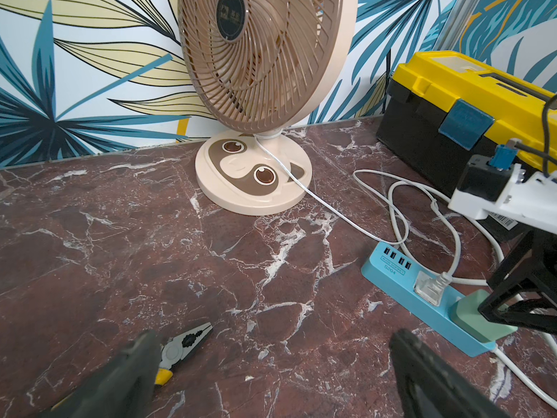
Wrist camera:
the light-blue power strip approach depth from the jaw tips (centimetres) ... 18.9
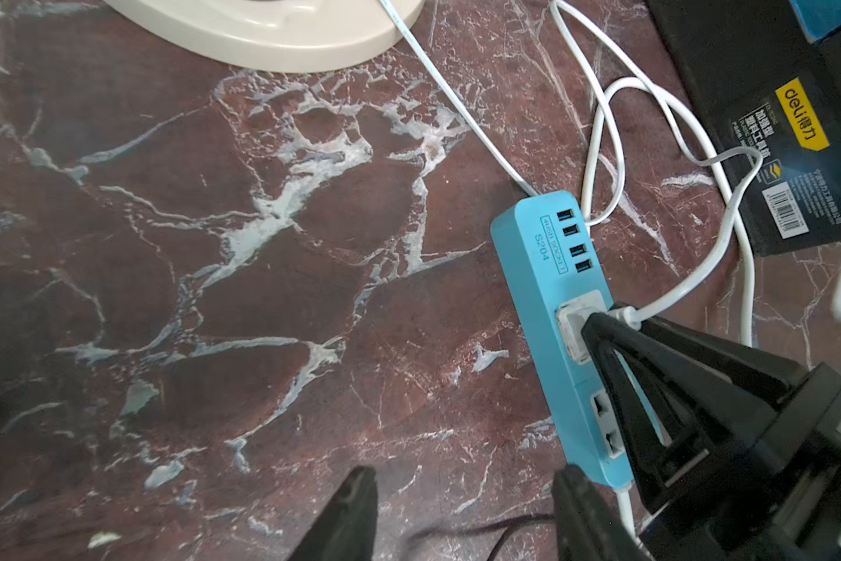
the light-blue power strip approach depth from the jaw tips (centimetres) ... 14.9
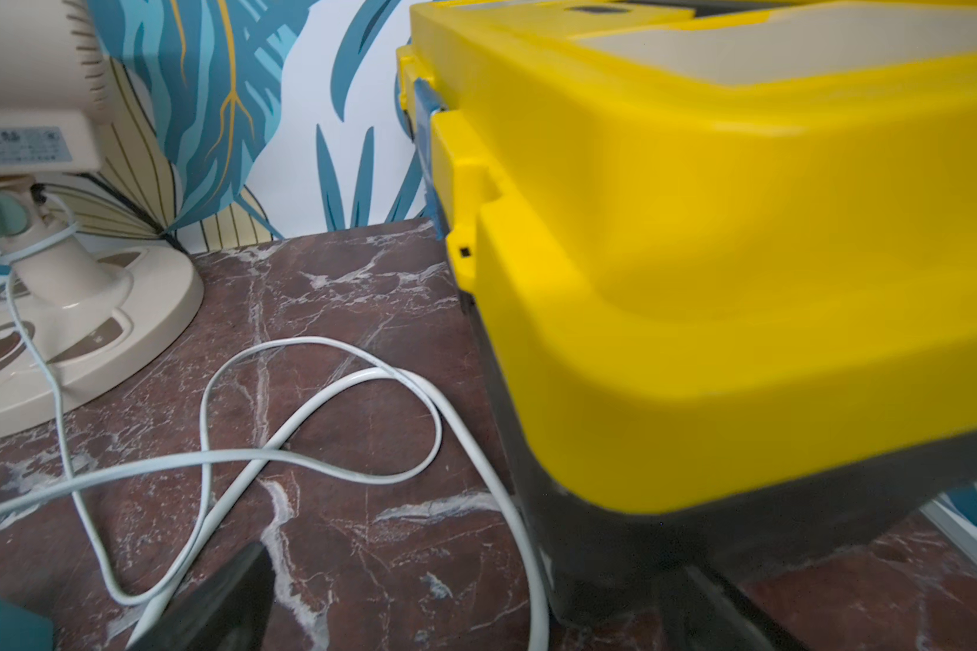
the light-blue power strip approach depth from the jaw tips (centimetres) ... 2.5
